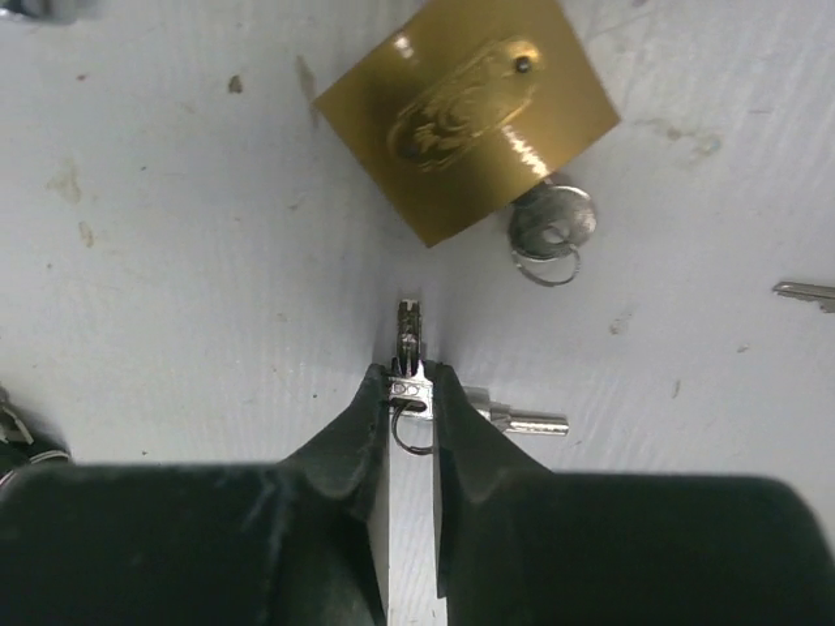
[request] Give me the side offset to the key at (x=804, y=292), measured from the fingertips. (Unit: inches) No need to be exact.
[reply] Right 4 in.
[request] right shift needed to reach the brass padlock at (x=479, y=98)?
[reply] Yes.
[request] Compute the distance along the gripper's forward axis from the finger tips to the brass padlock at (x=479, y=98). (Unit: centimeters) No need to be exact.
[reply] 1 cm.
